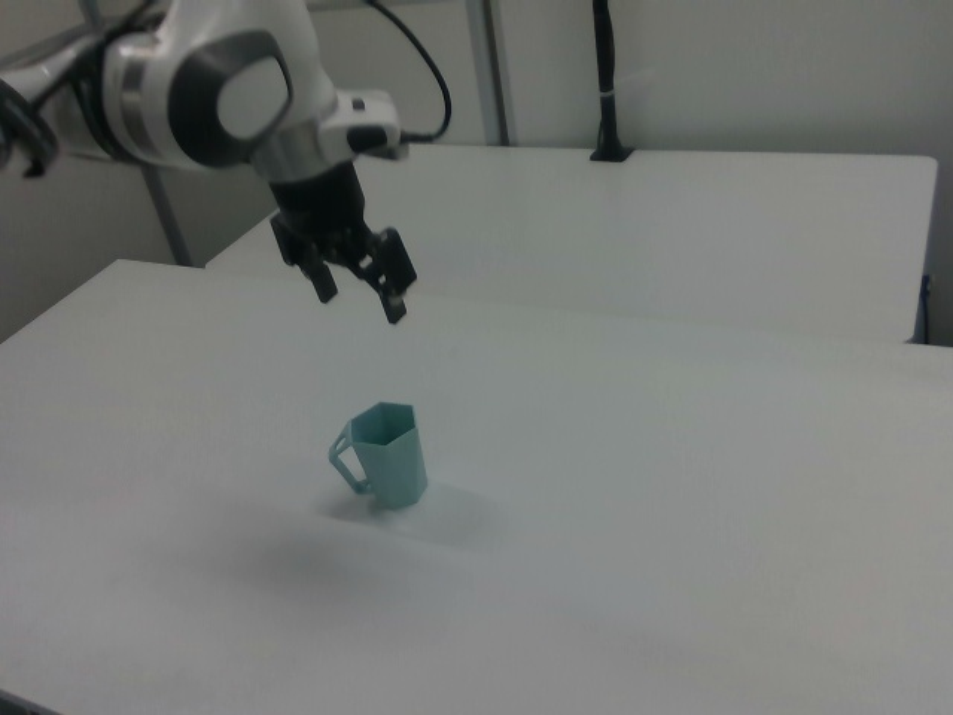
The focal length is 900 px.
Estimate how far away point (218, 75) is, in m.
0.617
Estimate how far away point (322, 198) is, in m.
0.769
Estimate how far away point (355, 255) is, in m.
0.818
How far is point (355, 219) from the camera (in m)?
0.796
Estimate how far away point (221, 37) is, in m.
0.632
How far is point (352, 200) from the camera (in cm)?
78.8
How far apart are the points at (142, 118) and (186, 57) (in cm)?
5.4
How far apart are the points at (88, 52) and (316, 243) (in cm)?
24.8
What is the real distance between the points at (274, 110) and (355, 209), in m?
0.147
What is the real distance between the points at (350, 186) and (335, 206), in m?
0.022
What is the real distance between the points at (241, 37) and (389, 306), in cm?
28.4
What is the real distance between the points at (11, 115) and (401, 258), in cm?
32.4
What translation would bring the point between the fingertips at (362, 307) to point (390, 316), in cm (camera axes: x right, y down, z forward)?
3.2, 1.1, -4.0
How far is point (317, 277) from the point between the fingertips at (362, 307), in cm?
5.3
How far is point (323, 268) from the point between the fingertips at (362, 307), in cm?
5.5
